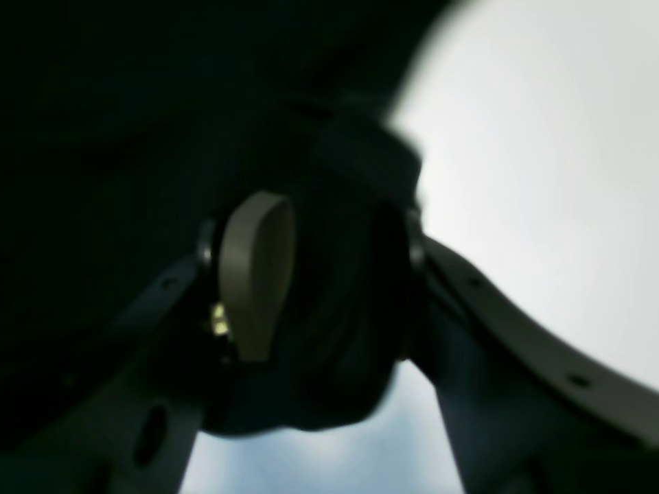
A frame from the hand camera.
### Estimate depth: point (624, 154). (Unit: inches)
8.3 inches

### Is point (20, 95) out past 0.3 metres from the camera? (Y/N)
N

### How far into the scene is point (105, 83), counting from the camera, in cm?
17.2 centimetres

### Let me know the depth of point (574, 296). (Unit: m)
0.205 metres

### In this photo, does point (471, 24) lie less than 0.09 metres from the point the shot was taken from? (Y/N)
N

